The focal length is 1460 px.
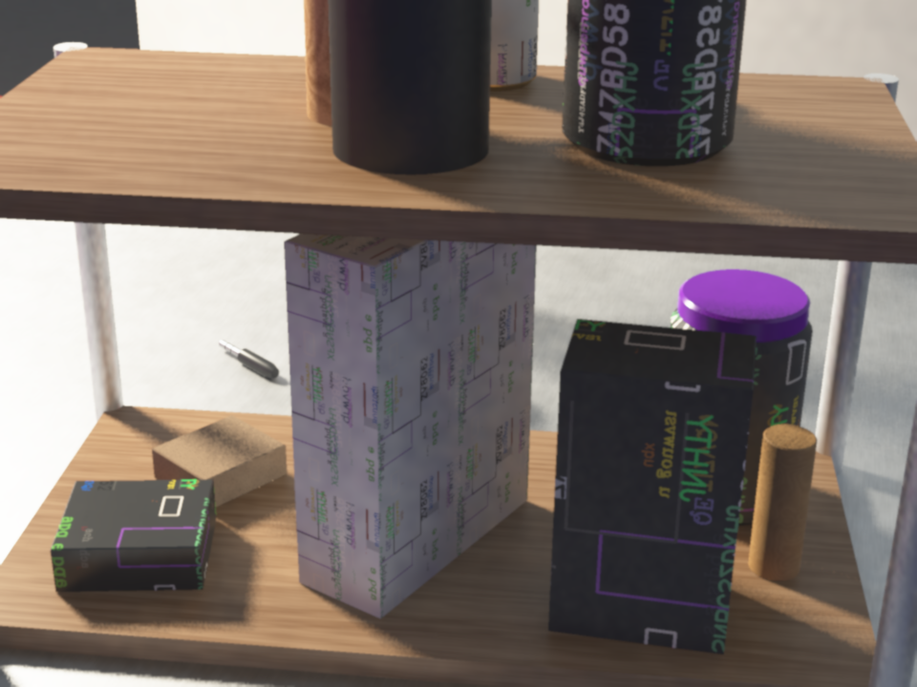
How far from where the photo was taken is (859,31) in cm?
155.2

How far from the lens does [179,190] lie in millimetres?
688

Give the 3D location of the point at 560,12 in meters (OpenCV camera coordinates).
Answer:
(0.113, -0.368, 1.628)

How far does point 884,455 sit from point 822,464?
0.219ft

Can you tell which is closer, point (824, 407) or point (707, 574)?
point (707, 574)

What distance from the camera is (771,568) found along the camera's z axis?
0.845 meters

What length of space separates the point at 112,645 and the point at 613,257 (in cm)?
66.6

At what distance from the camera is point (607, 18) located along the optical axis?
69.7cm

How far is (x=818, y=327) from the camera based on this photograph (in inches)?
47.05

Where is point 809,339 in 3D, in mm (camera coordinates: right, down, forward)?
(207, -3, 862)

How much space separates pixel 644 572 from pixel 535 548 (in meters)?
0.115

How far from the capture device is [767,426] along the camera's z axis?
0.865 meters

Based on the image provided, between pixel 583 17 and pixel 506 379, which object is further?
pixel 506 379

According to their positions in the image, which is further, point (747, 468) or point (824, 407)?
point (824, 407)

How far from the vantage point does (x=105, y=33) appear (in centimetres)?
449.4

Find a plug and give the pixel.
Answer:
[251, 360]

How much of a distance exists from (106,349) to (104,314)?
2.6cm

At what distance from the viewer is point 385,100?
2.285ft
